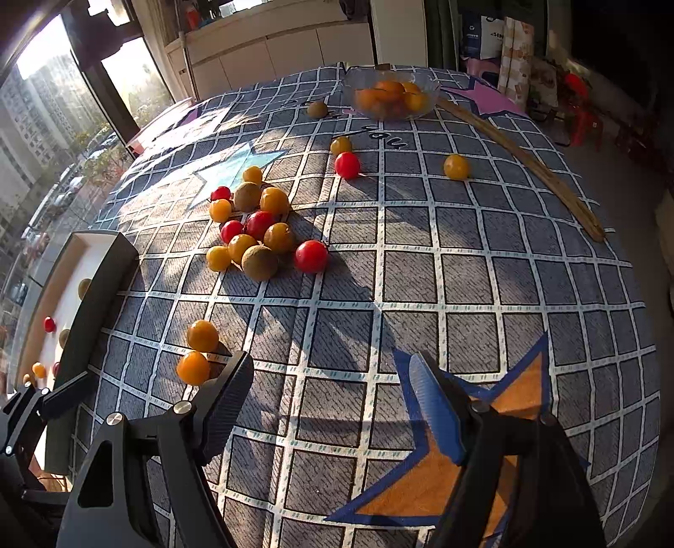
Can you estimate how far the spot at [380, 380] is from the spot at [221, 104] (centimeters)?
61.9 cm
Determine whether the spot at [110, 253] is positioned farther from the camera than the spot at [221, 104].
no
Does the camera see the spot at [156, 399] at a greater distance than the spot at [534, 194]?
no
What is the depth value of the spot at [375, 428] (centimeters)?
12.0 cm
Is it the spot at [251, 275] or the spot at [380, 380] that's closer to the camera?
the spot at [380, 380]
